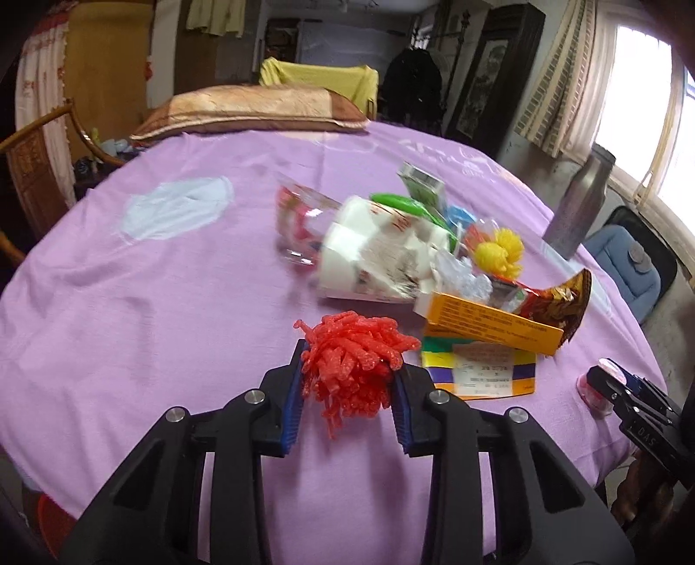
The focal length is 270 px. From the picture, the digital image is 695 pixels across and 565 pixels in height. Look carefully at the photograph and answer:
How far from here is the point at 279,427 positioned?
0.218 feet

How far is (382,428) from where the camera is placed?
5.14 inches

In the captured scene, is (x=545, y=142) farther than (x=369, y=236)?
Yes

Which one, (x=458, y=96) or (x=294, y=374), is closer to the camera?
(x=294, y=374)

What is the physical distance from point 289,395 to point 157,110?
2.300 feet

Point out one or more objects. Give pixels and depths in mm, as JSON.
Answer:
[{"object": "red tassel ball", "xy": [354, 365], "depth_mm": 94}]

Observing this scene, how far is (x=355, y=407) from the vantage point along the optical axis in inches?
3.78

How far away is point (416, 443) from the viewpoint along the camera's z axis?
6.1 cm

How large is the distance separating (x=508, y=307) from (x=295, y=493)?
173mm

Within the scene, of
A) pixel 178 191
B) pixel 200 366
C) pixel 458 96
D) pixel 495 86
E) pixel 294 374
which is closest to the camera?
pixel 294 374

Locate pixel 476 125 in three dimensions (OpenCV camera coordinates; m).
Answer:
(0.889, -1.076, 1.490)

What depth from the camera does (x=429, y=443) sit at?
0.201ft

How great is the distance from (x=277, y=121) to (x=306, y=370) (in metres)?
0.600

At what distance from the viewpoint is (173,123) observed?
16.95 inches

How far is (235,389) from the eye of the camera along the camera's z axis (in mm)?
135

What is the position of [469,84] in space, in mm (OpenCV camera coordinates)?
(938, -1519, 1516)

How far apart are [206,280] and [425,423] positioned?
0.616 ft

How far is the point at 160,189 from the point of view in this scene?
0.281 meters
